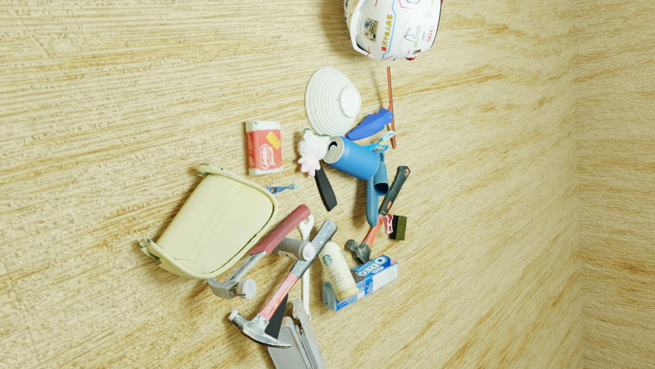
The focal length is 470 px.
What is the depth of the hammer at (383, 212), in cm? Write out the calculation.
Edges: (410, 171), (352, 255)
Actual size across the view ≈ 28.8 cm
Size in pixels = √((410 - 352)² + (255 - 171)²) = 102 px
Depth = focal length × actual size / size in pixels = 470 × 28.8 / 102 = 132.7 cm
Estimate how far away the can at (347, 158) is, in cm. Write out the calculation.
Edges: (328, 147), (377, 168)
Actual size across the view ≈ 13.5 cm
Size in pixels = √((377 - 328)² + (168 - 147)²) = 53 px
Depth = focal length × actual size / size in pixels = 470 × 13.5 / 53 = 119.7 cm
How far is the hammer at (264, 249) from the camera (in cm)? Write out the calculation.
Edges: (212, 292), (311, 213)
Actual size across the view ≈ 26.7 cm
Size in pixels = √((311 - 212)² + (292 - 213)²) = 127 px
Depth = focal length × actual size / size in pixels = 470 × 26.7 / 127 = 98.8 cm
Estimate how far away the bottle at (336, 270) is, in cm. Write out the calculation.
Edges: (325, 244), (349, 297)
Actual size across the view ≈ 13.9 cm
Size in pixels = √((349 - 325)² + (297 - 244)²) = 58 px
Depth = focal length × actual size / size in pixels = 470 × 13.9 / 58 = 112.6 cm
